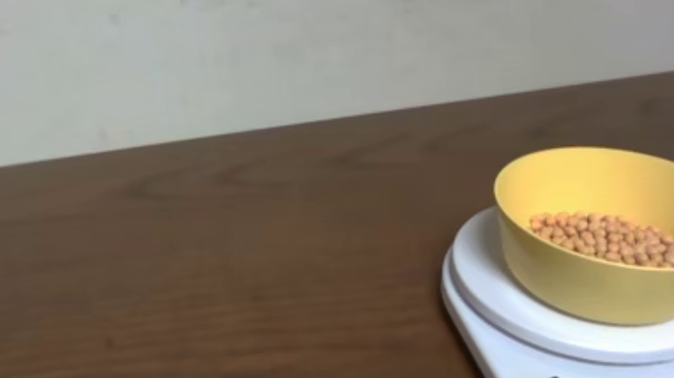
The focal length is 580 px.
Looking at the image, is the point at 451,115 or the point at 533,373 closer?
the point at 533,373

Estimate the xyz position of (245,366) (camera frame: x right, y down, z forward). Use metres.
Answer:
(-0.053, 0.101, 0.317)

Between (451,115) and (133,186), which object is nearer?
(133,186)

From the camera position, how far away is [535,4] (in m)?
0.646

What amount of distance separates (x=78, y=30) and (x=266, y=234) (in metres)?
0.280

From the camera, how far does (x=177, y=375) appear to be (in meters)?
0.310

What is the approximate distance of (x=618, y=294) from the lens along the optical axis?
27.8cm

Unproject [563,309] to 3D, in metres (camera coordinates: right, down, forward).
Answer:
(0.113, 0.062, 0.303)

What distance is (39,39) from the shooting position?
0.519 metres

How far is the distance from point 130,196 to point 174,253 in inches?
4.11

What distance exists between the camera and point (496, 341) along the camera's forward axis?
12.02 inches

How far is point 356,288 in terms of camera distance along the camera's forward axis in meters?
0.378

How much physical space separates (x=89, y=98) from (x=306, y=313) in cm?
34.9

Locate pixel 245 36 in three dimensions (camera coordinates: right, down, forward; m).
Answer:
(-0.093, -0.152, 0.574)

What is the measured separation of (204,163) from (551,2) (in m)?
0.407

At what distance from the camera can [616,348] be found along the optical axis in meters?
0.288

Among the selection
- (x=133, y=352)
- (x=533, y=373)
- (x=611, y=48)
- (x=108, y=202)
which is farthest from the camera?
(x=611, y=48)

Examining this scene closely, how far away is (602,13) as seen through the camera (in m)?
0.674

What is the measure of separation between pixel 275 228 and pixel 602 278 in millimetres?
239

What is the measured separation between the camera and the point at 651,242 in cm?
31.6

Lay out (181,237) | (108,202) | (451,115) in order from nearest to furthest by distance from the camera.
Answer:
(181,237), (108,202), (451,115)

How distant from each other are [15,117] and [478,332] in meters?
0.484

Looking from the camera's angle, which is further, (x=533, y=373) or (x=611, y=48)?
(x=611, y=48)
